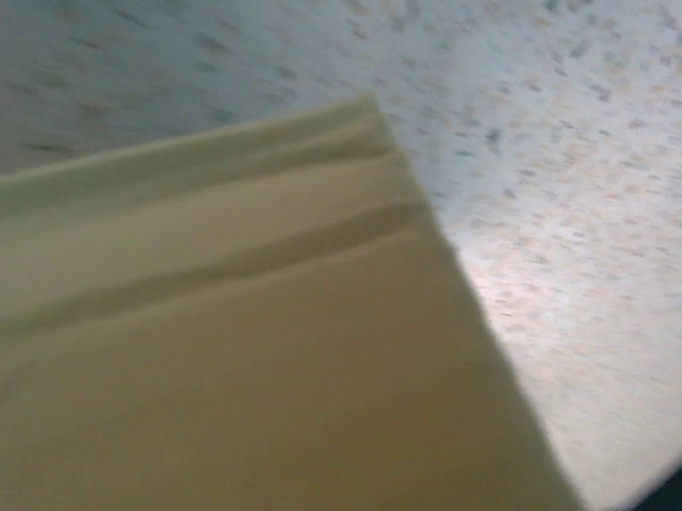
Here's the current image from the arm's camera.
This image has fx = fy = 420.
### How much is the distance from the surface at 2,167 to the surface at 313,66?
Estimated: 6.0 centimeters.

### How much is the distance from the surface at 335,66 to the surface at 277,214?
Estimated: 3.3 centimeters.

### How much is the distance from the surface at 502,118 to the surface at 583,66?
Estimated: 2.4 centimeters.

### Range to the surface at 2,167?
Estimated at 7.4 centimeters.

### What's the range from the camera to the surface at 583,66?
Depth: 10.5 centimeters.

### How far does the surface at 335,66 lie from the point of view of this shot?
Looks like 8.4 centimeters.

